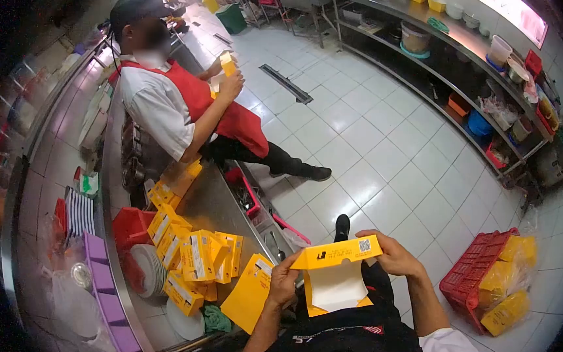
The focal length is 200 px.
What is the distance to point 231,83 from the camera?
669 mm

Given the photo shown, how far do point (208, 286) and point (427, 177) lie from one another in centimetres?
159.1

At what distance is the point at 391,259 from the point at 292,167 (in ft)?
4.457

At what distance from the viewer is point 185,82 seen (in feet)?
2.318

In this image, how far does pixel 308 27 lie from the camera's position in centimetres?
203.3

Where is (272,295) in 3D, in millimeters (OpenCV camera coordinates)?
(-23, 262, 387)

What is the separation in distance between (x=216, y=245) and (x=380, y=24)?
2.362 metres

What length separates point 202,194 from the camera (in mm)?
824

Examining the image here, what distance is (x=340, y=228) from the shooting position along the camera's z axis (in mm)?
1370

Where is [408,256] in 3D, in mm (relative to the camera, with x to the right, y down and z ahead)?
(258, 166, 326)

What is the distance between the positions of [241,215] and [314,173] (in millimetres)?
945

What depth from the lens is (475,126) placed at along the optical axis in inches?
43.21

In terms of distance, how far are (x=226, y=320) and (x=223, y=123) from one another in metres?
0.797

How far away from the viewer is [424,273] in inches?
11.89

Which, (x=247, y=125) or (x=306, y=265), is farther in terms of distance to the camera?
(x=247, y=125)

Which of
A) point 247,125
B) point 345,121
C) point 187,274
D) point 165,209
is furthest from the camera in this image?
point 345,121

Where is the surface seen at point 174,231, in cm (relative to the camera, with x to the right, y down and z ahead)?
(-39.7, 20.4, 65.1)

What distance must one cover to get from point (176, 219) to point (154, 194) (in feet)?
0.921

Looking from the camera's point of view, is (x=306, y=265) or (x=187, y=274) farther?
(x=187, y=274)

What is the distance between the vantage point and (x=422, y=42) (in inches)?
43.64

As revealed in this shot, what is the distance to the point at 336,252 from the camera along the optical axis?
1.235ft

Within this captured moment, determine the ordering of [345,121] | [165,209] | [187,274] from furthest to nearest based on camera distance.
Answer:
1. [345,121]
2. [165,209]
3. [187,274]

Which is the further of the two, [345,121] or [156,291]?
[345,121]
